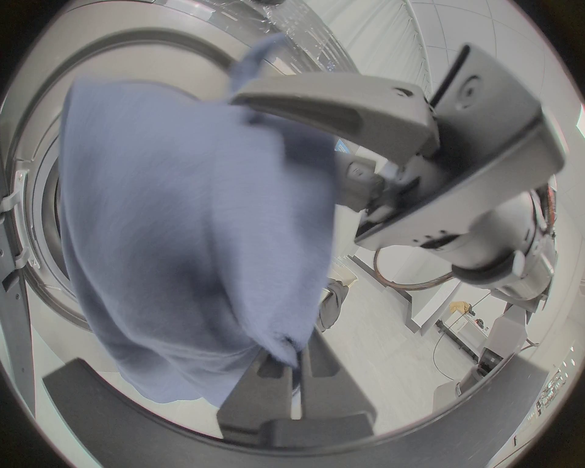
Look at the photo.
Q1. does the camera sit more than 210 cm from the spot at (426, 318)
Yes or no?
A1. no

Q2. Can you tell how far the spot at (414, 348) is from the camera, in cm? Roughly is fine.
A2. 96 cm

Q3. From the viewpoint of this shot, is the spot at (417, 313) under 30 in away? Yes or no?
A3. no

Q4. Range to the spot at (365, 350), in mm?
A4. 772 mm

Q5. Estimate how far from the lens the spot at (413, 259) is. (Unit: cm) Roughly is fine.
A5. 187 cm

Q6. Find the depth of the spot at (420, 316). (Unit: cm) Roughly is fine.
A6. 119 cm

